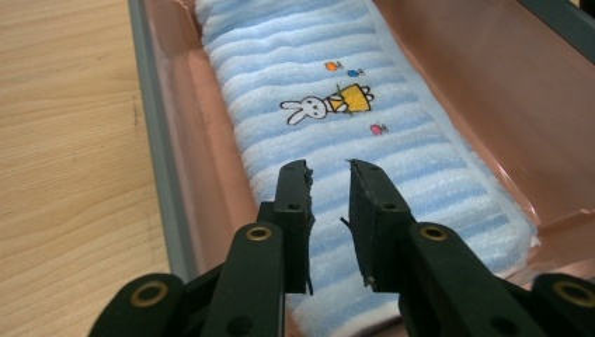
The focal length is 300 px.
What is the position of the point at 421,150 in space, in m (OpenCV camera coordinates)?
(0.074, -0.010, 0.179)

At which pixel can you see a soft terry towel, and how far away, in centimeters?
[365,132], 18.5 centimeters

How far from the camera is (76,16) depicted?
0.913 ft

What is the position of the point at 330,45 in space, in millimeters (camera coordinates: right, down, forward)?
(25, -89, 222)

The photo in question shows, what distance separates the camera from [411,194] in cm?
16.6

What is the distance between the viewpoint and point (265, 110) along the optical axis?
191mm

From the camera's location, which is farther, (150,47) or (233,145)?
(233,145)

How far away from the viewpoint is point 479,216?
161 mm

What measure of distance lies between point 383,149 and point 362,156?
0.045 feet

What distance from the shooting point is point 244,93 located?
0.197 metres

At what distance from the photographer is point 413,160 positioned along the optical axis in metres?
0.175

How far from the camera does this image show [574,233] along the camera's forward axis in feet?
0.523

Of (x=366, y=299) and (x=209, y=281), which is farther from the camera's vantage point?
(x=366, y=299)

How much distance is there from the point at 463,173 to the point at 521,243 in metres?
0.045

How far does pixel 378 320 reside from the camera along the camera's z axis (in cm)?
11.8

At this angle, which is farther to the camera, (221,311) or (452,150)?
(452,150)

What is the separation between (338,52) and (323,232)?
5.26 inches

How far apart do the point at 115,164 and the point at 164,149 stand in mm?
125
